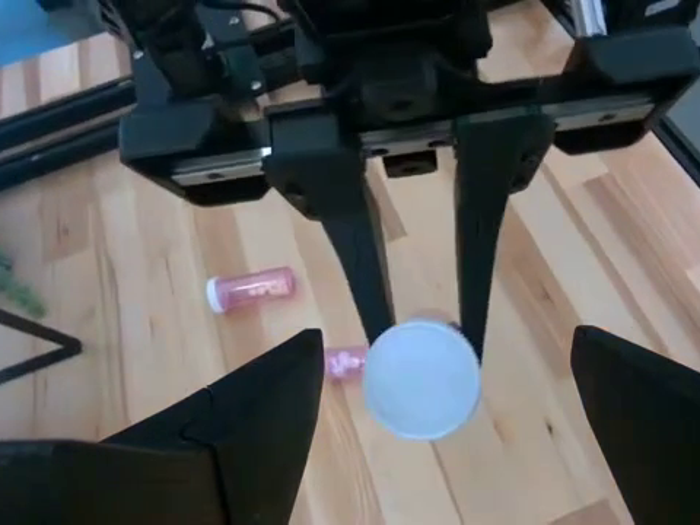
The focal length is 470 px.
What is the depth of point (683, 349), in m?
0.32
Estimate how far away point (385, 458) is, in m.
0.31
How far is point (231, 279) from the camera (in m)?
0.36
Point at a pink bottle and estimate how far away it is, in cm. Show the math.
Position in the image: (232, 292)
Endpoints: (208, 296), (296, 283)
Size in pixels = √((296 - 208)² + (296 - 283)²) = 89 px
Real size ≈ 6.6 cm
Depth = focal length · real size / size in pixels = 470 · 6.6 / 89 = 34.9 cm
